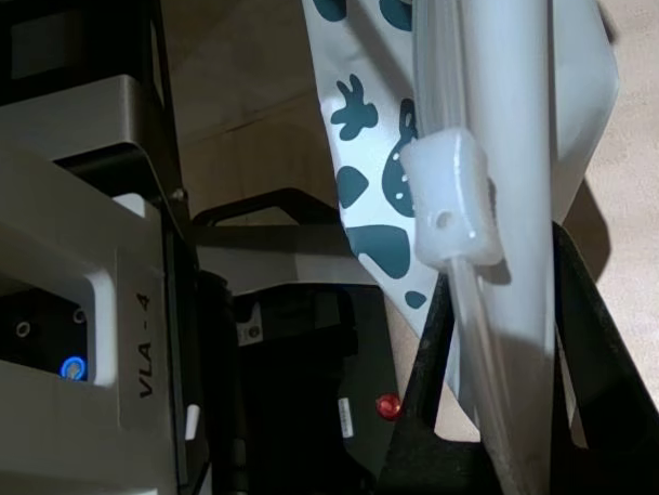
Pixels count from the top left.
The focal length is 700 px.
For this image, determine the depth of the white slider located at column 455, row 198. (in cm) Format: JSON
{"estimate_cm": 6.7}
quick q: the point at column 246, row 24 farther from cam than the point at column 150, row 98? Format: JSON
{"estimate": true}
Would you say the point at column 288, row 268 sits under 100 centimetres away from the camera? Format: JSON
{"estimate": true}
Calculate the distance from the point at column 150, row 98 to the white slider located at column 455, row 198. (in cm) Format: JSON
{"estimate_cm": 45.9}
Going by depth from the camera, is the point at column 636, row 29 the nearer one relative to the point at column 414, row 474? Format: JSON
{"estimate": false}
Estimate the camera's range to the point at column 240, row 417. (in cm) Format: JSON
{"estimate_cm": 53.6}
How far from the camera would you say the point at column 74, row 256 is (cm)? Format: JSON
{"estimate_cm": 38.0}
